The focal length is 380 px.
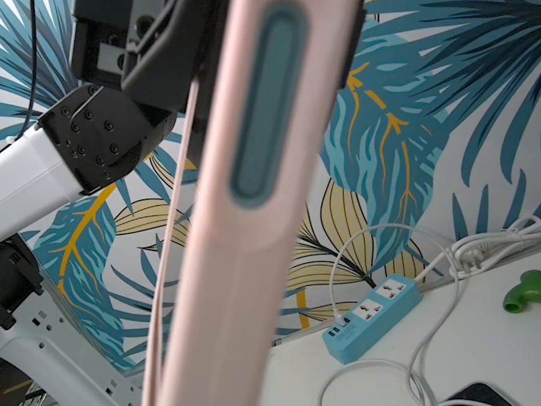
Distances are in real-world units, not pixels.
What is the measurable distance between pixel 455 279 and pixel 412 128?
218 mm

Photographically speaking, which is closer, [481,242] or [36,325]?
[36,325]

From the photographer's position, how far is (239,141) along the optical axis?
0.171ft

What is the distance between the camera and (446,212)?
2.251ft

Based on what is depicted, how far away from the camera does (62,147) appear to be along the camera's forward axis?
269mm

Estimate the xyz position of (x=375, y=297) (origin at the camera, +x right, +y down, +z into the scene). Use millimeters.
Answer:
(156, 138, 636)

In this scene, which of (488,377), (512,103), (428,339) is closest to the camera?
(488,377)

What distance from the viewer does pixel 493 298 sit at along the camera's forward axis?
58.9cm

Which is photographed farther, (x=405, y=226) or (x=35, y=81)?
(x=405, y=226)

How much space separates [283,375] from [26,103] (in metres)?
0.584

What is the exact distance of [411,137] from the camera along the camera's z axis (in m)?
0.637

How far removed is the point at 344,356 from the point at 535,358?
213mm

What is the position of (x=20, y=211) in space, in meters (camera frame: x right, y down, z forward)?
(-0.205, 0.006, 0.284)

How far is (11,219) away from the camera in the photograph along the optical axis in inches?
11.28

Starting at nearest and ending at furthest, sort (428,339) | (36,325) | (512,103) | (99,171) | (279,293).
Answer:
(279,293) → (99,171) → (36,325) → (428,339) → (512,103)

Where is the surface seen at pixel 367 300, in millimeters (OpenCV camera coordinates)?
(144, 143, 636)

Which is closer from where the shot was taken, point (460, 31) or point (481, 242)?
point (460, 31)

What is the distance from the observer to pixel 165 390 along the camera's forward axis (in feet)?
0.188

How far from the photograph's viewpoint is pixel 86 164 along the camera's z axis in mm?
271

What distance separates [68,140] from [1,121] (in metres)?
0.448

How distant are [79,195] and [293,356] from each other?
1.533 ft

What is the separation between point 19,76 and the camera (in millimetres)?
563

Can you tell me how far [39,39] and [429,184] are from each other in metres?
0.645
